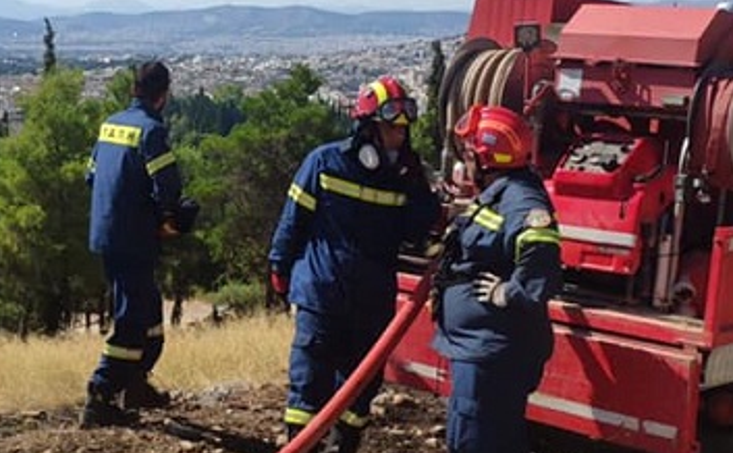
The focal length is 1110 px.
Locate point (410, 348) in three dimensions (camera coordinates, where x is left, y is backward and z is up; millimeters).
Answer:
(-238, -6039, -664)

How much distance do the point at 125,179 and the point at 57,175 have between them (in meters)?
24.0

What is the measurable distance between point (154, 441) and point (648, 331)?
278 centimetres

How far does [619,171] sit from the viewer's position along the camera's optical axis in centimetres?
548

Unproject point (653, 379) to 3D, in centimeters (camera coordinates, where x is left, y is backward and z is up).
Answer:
(-131, -506, -70)

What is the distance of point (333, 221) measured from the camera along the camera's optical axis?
526cm

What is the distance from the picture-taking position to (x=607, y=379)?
5216mm

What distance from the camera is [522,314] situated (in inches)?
183

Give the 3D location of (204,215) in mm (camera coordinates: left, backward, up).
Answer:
(4996, -33992, 351)

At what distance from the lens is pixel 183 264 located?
3622 centimetres

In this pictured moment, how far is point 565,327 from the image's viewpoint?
538cm

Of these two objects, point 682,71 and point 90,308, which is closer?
point 682,71

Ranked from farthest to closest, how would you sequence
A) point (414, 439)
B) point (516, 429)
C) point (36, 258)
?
point (36, 258) → point (414, 439) → point (516, 429)

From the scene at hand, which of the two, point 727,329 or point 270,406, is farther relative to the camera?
point 270,406

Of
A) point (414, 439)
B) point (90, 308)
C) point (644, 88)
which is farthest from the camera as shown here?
point (90, 308)

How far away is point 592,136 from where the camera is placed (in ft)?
19.6

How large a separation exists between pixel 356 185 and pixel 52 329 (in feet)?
89.8

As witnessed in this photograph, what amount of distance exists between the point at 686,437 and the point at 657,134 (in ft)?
5.51

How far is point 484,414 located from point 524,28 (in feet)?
8.01

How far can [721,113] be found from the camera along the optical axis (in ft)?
17.0

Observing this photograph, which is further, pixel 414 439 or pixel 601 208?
pixel 414 439

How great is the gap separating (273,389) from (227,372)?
1163mm

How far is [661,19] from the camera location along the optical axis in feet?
18.8
